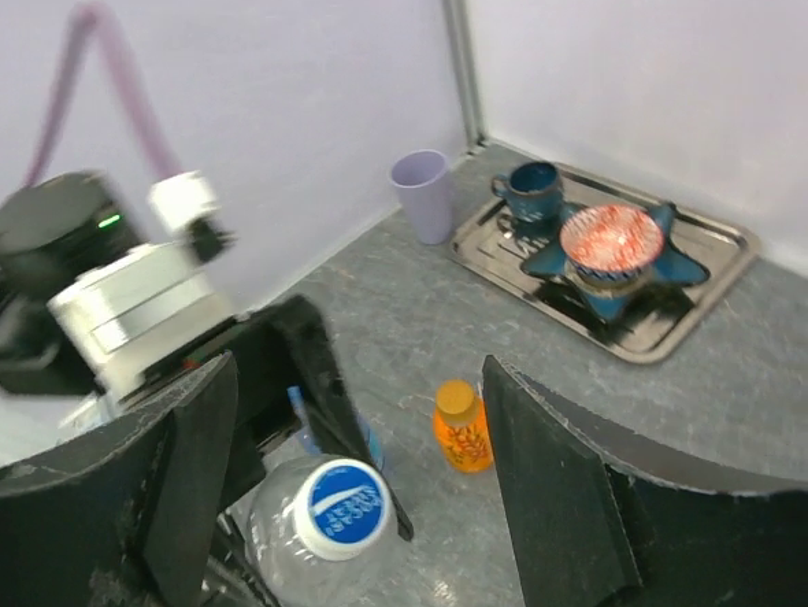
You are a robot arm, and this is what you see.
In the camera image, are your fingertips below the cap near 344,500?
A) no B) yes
A) no
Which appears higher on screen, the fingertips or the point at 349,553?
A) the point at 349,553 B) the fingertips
B) the fingertips
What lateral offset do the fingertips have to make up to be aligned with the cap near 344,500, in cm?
left 0.6 centimetres
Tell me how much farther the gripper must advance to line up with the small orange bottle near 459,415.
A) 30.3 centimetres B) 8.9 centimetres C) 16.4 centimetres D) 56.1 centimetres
C) 16.4 centimetres
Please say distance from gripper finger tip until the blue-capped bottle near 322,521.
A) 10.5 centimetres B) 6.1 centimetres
B) 6.1 centimetres
